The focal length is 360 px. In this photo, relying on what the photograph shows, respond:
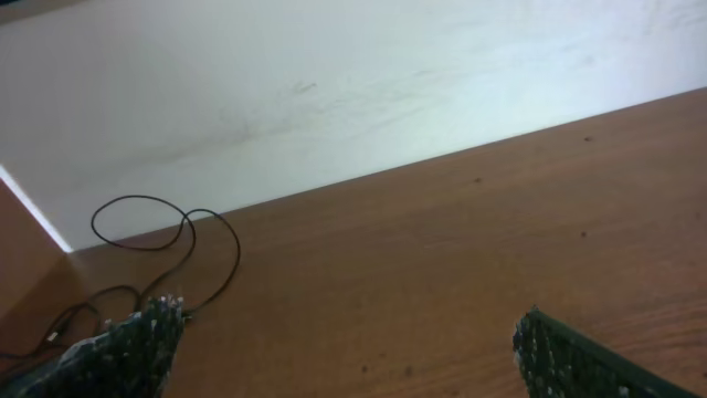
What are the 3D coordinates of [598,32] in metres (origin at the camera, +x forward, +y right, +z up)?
(0.546, 0.375, 0.257)

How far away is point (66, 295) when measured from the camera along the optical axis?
1.767 feet

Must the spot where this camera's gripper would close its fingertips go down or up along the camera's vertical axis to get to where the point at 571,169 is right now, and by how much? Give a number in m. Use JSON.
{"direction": "up", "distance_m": 0.075}

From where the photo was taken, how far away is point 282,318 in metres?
0.39

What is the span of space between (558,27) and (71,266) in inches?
34.95

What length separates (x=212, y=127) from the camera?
1.902ft

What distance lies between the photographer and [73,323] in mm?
472

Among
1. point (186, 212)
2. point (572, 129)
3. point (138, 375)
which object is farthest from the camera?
point (186, 212)

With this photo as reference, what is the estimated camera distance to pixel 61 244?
662 mm

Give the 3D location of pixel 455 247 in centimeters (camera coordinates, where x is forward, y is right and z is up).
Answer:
(41.4, 11.7, -5.5)

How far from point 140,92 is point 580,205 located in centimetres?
63.2

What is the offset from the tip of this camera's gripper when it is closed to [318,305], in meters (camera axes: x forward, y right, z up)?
(0.294, -0.038, -0.081)

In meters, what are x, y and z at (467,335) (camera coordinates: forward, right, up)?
(0.313, 0.099, -0.119)

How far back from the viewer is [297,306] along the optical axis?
0.40 meters

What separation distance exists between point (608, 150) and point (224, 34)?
575 mm

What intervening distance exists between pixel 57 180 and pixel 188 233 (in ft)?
0.79

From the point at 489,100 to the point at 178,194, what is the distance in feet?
1.83

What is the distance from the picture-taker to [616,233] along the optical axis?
368mm

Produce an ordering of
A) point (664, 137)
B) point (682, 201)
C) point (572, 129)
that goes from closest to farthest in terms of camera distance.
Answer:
point (682, 201)
point (664, 137)
point (572, 129)

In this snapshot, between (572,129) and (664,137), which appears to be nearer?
(664,137)

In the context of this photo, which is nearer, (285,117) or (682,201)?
(682,201)

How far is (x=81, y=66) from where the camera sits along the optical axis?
0.52m

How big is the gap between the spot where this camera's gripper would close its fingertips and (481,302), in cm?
28.0

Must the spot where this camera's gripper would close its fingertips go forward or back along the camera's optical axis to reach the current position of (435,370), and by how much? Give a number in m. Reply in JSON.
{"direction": "forward", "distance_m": 0.197}

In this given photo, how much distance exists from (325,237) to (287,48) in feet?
0.93

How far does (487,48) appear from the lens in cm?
54.7

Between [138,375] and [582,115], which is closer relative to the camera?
[138,375]
